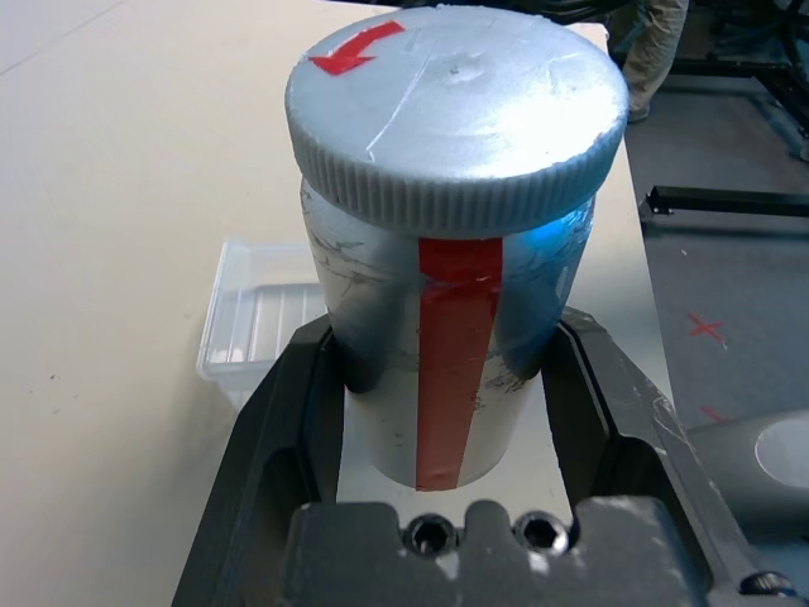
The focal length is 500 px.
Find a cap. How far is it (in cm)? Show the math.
Position in the image: (445, 120)
Edge pixels: (288, 122), (625, 122)
Apparent size = 625 - 288 = 337 px
Real size: about 4.7 cm
Distance from the camera = focal length * real size / apparent size = 500 * 4.7 / 337 = 7.0 cm
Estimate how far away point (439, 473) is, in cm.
12.7
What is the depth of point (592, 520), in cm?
6.1
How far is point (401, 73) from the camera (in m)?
0.074
